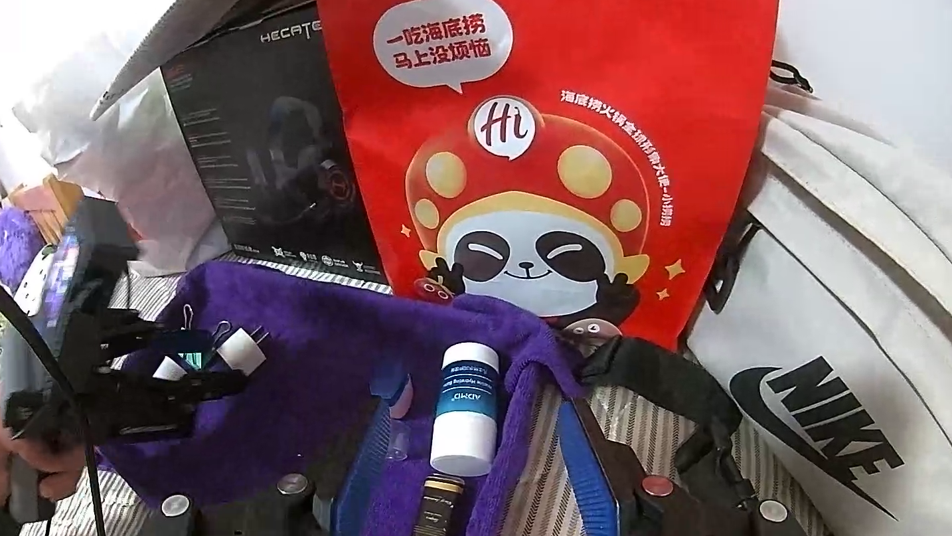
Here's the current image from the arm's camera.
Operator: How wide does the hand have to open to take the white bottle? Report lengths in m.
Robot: 0.033 metres
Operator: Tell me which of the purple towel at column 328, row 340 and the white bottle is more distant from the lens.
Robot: The purple towel
